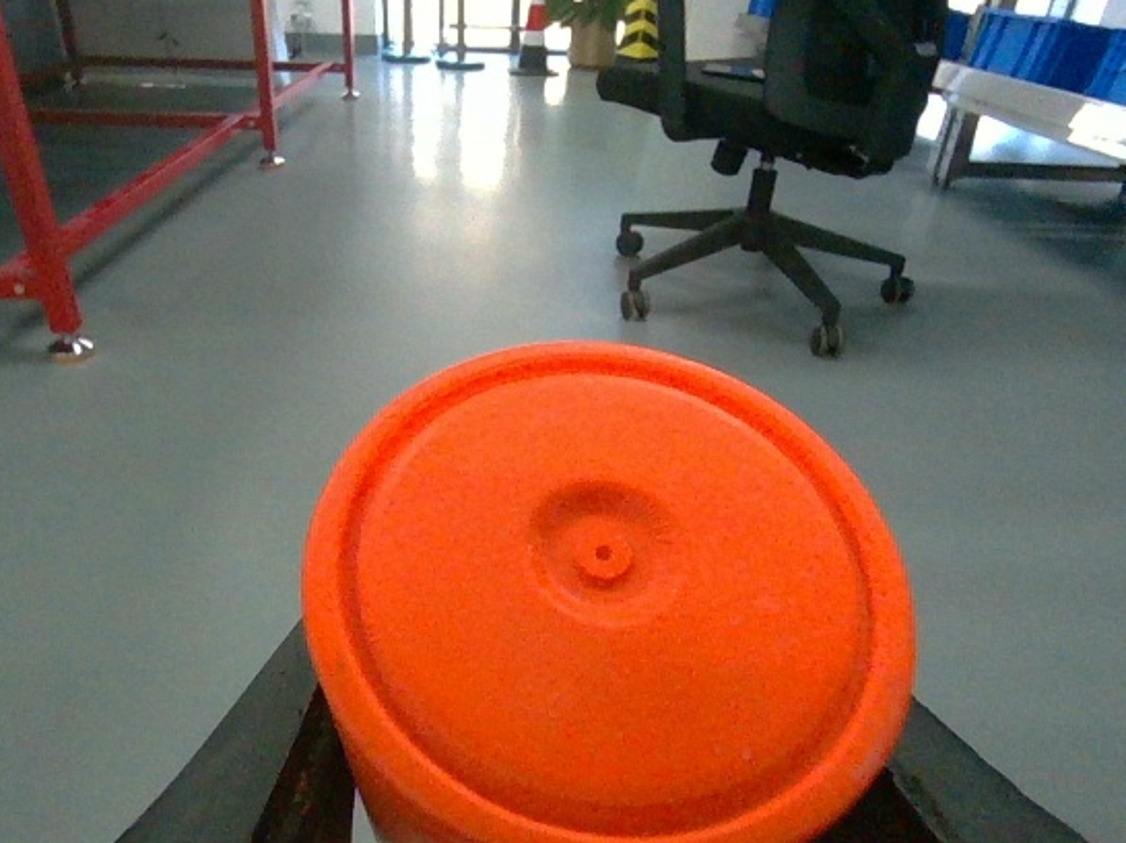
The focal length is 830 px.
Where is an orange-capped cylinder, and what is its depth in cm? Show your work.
Pixel: (609, 598)
Opposite edges: (304, 623), (912, 623)
Apparent size = 912 - 304 = 608 px
Actual size ≈ 4.7 cm
Distance = focal length * actual size / apparent size = 830 * 4.7 / 608 = 6.4 cm
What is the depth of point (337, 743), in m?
0.07
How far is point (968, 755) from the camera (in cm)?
6.9
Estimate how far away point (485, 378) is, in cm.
7.1
